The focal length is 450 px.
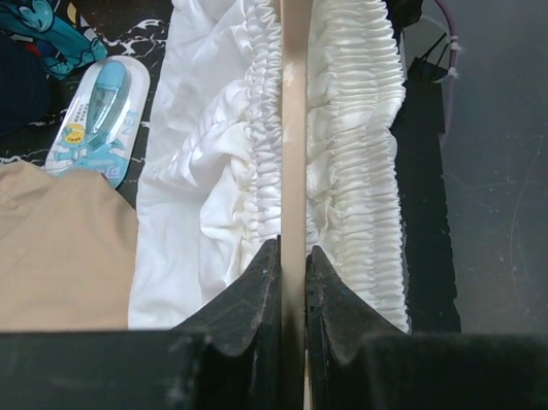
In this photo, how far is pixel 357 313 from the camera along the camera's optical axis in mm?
86

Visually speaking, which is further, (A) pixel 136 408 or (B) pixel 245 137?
(B) pixel 245 137

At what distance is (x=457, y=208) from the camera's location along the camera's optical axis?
453mm

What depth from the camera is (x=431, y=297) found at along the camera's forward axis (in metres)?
0.42

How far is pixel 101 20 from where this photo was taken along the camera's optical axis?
510 millimetres

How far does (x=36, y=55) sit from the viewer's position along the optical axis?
0.45m

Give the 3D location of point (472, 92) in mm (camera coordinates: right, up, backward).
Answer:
(229, 131, -498)

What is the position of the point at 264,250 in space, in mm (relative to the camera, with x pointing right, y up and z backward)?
(-3, -14, -133)

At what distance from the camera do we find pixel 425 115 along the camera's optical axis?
0.48 metres

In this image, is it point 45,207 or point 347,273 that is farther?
point 45,207

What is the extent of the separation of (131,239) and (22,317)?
104 millimetres

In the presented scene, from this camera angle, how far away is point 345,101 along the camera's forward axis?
0.567ft

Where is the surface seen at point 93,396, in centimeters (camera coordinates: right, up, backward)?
(-1.2, -1.3, -3.2)

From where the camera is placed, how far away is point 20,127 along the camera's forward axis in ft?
1.52

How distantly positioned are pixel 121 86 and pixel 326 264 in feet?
1.37

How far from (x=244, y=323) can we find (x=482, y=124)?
0.48m

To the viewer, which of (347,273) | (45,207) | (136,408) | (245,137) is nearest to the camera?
(136,408)

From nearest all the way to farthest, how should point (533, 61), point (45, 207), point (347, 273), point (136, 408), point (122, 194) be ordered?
point (136, 408) < point (347, 273) < point (45, 207) < point (122, 194) < point (533, 61)

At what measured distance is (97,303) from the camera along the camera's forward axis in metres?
0.38

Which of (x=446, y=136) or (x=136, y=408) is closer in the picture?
(x=136, y=408)

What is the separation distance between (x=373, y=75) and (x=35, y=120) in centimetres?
39.9

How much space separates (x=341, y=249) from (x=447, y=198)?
33.6cm

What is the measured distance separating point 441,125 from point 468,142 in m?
0.04
